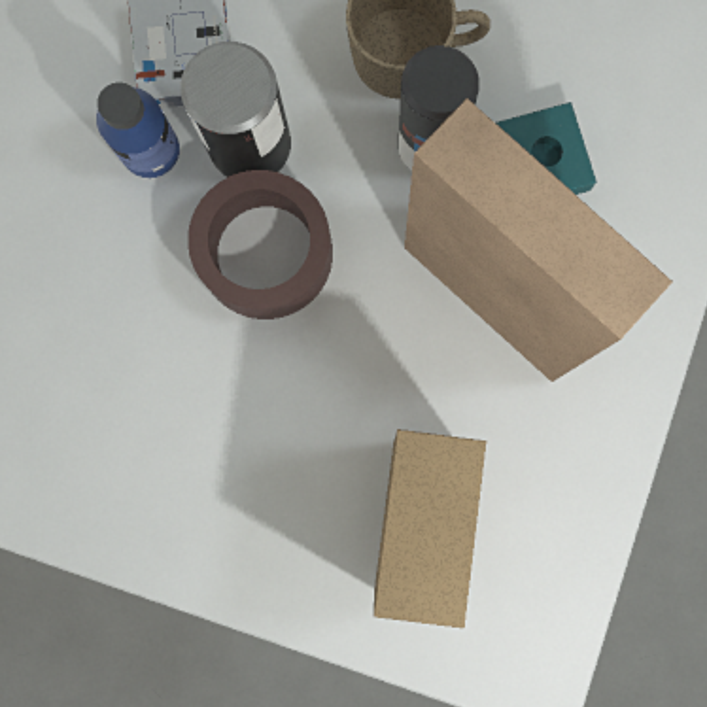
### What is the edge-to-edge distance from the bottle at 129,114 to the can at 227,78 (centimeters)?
2.3

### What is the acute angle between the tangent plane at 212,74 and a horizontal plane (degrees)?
0

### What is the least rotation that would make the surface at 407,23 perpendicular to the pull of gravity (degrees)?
0

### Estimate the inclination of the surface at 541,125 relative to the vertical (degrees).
89

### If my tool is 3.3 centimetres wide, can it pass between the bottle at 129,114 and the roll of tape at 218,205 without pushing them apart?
Yes.

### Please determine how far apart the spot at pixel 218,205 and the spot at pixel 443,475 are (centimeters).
28.6

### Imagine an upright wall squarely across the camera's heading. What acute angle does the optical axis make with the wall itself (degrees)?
8

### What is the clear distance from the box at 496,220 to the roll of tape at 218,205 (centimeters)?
5.6

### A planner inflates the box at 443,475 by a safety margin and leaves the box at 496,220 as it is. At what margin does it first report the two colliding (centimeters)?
8.7

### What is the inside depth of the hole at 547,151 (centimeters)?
1.7

